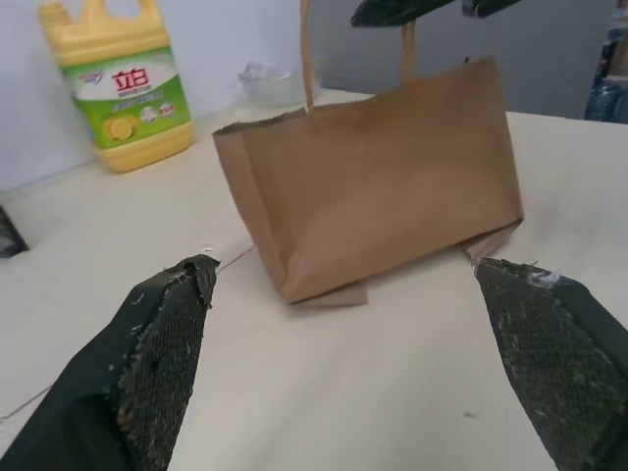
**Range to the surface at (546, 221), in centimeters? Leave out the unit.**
35.7

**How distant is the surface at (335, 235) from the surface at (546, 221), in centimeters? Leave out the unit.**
21.6

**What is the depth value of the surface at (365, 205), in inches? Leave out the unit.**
10.9

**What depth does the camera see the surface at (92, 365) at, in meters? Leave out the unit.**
0.060

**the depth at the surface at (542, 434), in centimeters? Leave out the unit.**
7.6

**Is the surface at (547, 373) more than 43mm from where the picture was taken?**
yes

